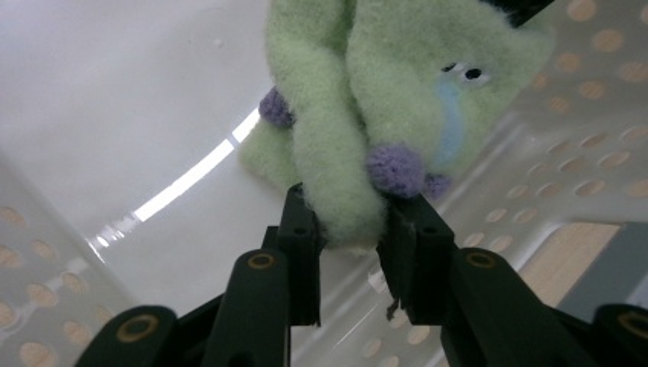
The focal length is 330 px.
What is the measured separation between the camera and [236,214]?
0.474ft

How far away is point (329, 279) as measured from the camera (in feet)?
0.483

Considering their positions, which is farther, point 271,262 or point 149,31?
point 149,31

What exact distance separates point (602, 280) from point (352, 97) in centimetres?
7.8

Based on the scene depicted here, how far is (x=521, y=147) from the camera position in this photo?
170mm

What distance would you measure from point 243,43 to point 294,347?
0.137 metres

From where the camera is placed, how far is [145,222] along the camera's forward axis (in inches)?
5.42

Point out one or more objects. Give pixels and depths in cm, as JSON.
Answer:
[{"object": "plush toy", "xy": [398, 69], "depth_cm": 8.0}]

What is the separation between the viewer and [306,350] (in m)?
0.141

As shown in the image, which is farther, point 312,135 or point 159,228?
point 159,228

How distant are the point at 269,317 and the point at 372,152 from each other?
43 mm

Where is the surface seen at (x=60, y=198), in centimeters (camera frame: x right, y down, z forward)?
(-10.7, 0.6, 13.3)

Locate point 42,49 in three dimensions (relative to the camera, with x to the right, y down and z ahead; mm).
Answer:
(-118, -56, 138)

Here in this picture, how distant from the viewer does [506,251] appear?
16.3 cm

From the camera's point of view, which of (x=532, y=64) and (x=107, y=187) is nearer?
(x=532, y=64)

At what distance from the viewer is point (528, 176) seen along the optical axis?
168 mm

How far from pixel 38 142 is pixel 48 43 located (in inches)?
1.68

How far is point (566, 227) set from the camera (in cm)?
17.0
